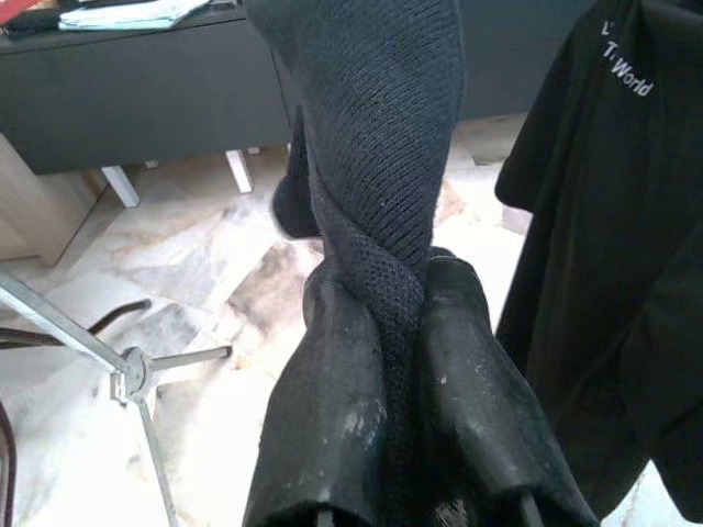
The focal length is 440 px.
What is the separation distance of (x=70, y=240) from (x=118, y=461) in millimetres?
772

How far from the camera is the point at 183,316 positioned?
3.467ft

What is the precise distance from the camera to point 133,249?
49.41 inches

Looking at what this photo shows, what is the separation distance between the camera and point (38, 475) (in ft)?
2.72

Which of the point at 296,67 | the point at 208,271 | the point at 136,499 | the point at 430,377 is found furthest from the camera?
the point at 208,271

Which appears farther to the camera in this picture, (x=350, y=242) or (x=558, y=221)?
(x=558, y=221)

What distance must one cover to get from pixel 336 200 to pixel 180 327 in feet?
3.45

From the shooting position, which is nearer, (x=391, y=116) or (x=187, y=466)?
(x=391, y=116)

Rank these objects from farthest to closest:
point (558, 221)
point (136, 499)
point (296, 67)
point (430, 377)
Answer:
point (136, 499)
point (558, 221)
point (296, 67)
point (430, 377)

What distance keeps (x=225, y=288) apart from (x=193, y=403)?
30.8 centimetres

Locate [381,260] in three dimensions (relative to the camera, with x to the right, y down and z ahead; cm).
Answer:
(0.5, -0.1, 7.1)

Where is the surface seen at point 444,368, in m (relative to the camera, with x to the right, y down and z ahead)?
(0.013, 0.014, 0.060)

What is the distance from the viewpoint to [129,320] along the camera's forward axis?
107.1cm

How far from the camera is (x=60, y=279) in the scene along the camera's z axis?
1.21 m

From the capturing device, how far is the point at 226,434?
842 mm

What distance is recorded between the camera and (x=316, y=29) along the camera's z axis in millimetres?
76

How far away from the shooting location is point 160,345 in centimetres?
100.7

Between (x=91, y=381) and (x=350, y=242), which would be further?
(x=91, y=381)

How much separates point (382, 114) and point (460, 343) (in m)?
0.04

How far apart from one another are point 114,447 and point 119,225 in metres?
0.73

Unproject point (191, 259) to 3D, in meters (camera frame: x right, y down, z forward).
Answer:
(-0.433, -0.021, 1.192)

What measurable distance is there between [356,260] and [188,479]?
2.851 ft

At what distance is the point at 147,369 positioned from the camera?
0.68m
